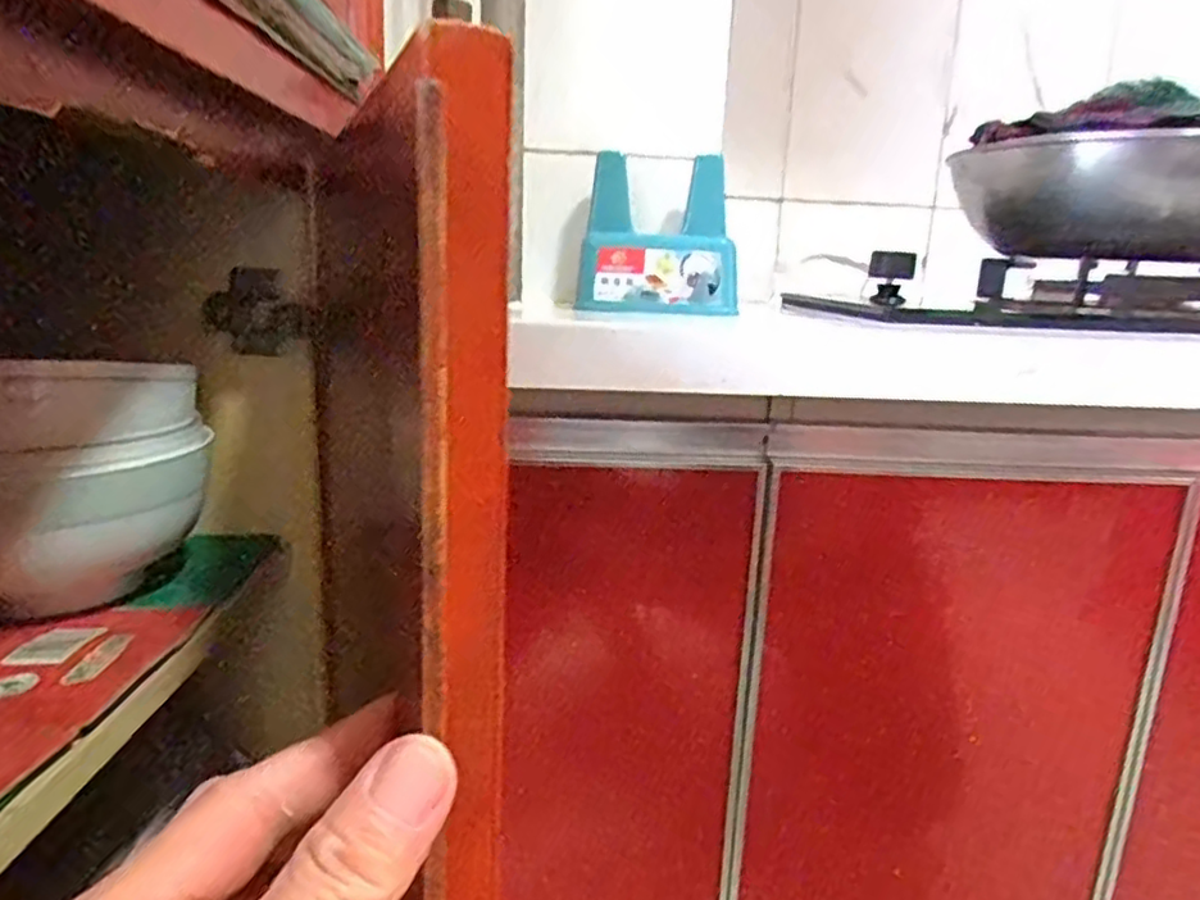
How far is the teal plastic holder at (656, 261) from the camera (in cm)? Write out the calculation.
Endpoints: (581, 248), (736, 248)
Physical span ≈ 12.3 cm
Span in pixels = 736 - 581 = 155 px
Focal length ≈ 770 px
Distance from the camera = focal length × physical span / span in pixels = 770 × 12.3 / 155 = 61.1 cm
